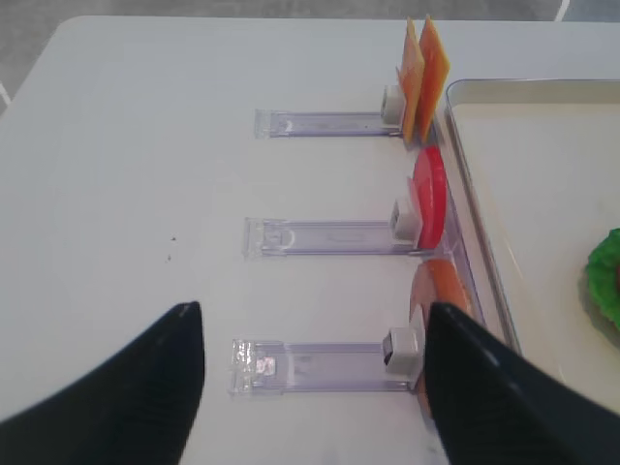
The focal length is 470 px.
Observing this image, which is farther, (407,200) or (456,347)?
(407,200)

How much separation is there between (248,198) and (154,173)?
0.099 metres

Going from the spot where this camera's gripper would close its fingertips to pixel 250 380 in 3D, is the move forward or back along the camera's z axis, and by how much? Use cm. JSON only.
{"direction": "forward", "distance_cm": 21.1}

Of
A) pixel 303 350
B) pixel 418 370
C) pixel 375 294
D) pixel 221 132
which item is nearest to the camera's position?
pixel 418 370

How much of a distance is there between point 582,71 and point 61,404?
2.051 ft

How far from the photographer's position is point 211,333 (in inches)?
13.94

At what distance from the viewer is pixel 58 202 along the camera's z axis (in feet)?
1.430

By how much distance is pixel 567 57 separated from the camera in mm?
571

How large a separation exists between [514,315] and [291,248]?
0.182m

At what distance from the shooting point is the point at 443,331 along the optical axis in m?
0.103

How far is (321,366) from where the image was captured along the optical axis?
0.337m

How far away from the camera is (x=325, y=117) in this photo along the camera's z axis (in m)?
0.512

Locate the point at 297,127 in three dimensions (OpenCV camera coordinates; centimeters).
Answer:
(-1.4, -9.0, 50.3)

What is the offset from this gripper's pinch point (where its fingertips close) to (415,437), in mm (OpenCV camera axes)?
(66, 117, 187)

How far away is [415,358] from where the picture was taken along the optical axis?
302 millimetres

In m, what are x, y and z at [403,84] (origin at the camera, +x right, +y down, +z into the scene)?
(0.091, -0.125, 0.470)

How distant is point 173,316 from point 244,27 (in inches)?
23.35

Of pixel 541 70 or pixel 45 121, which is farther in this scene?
pixel 541 70

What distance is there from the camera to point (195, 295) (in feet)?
1.228

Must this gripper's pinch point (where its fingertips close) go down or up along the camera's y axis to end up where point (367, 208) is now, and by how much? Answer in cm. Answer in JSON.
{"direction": "up", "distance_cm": 3.1}

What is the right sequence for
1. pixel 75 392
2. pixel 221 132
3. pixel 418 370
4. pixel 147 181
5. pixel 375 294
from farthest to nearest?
pixel 221 132 → pixel 147 181 → pixel 375 294 → pixel 418 370 → pixel 75 392

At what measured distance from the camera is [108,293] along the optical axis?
376 millimetres

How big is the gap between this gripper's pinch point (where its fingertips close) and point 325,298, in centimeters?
25.4

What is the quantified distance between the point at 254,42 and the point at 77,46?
0.742 feet

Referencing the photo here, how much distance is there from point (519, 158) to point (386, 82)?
17.1 centimetres

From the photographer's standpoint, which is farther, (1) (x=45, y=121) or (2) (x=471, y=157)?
(1) (x=45, y=121)

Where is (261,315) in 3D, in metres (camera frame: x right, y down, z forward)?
(-0.038, 0.079, 0.363)
